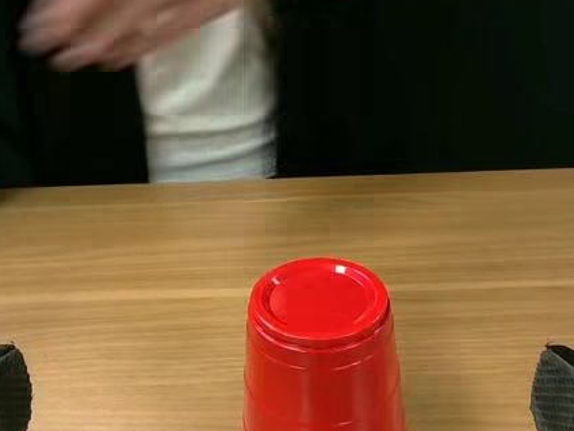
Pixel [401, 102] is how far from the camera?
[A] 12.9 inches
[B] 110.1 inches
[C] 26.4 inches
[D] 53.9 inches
C
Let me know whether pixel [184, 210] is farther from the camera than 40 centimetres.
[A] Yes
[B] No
A
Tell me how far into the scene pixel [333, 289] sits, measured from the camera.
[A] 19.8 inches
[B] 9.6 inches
B
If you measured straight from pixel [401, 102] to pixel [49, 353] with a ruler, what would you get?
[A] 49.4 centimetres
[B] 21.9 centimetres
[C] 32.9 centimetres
A
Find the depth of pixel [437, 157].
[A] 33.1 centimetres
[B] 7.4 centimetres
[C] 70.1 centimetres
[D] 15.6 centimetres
C
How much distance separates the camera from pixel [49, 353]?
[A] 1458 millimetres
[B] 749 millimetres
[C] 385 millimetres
C
